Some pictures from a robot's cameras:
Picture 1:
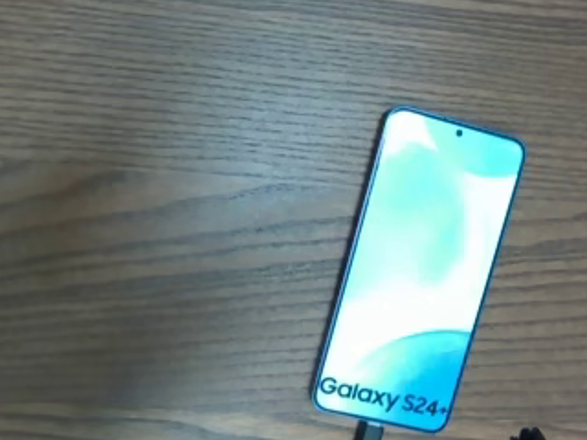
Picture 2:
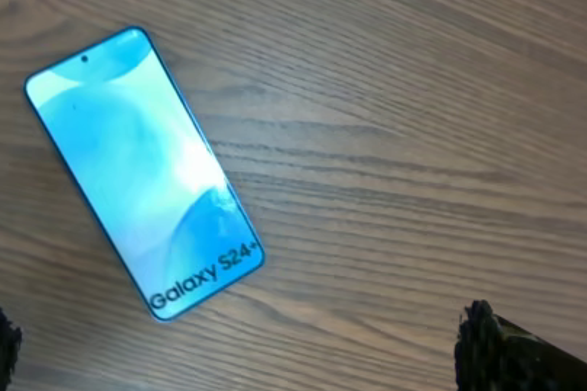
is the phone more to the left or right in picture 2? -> left
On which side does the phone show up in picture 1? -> right
